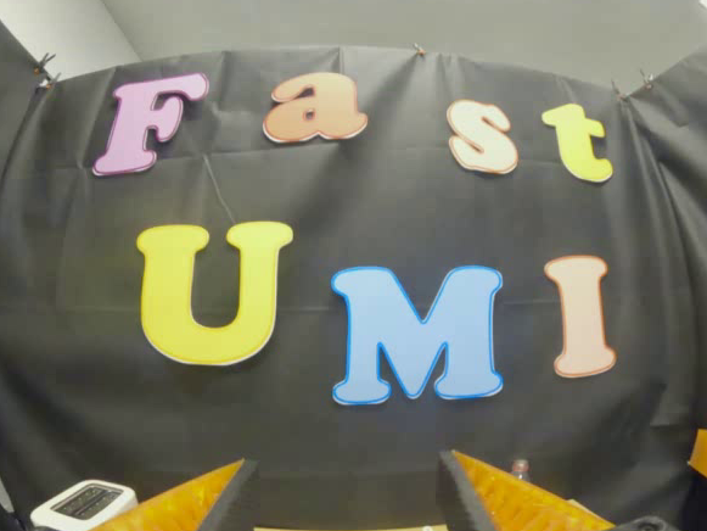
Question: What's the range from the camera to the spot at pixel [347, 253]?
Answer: It's about 82.5 cm away.

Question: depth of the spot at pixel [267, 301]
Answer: 78.1 cm.

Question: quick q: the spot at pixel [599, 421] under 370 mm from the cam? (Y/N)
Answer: N

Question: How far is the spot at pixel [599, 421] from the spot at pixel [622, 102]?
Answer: It's about 106.1 cm.

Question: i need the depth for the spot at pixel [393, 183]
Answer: Looks like 86.4 cm.

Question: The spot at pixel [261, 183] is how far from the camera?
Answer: That's 85.3 cm.

